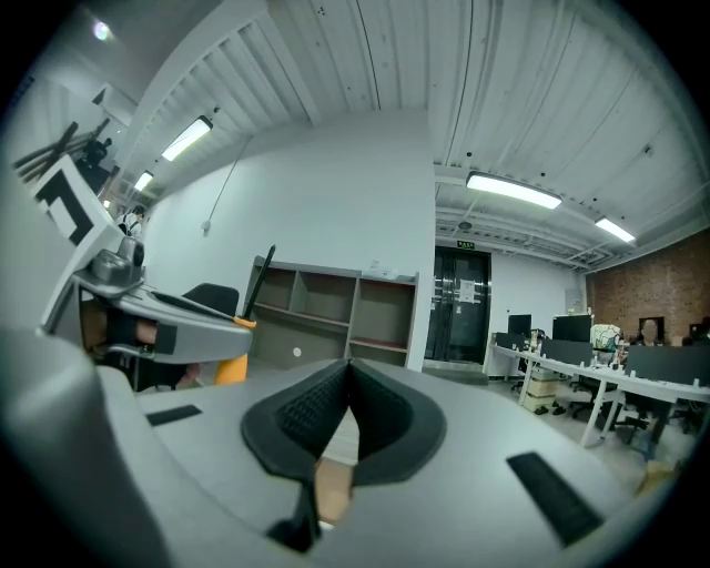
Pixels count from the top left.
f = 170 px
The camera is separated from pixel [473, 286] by 311 cm.
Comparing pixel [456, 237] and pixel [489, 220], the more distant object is pixel [456, 237].
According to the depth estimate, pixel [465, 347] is 293 cm from the camera.
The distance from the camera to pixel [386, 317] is 78 cm.
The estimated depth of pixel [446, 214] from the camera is 233 cm.
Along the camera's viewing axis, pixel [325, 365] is 10 cm out.
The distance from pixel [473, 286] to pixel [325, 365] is 395 cm.
